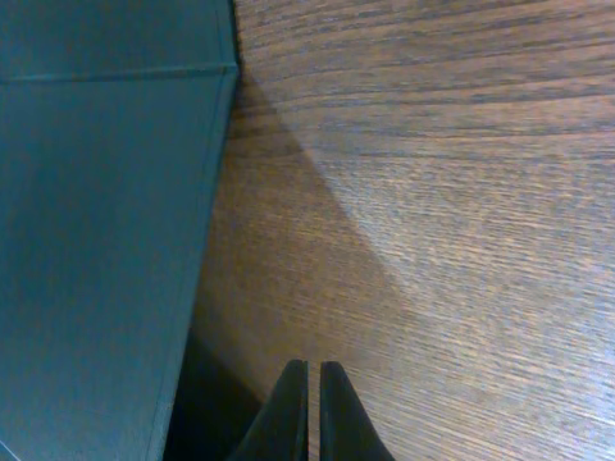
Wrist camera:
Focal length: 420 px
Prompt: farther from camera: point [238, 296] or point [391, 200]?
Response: Point [238, 296].

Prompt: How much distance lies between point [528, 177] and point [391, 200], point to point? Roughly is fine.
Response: Approx. 4 cm.

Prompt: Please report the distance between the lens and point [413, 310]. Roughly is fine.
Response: Approx. 14 cm.

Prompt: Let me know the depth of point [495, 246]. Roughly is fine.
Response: Approx. 12 cm.

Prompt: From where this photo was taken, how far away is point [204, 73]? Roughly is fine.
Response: Approx. 15 cm.

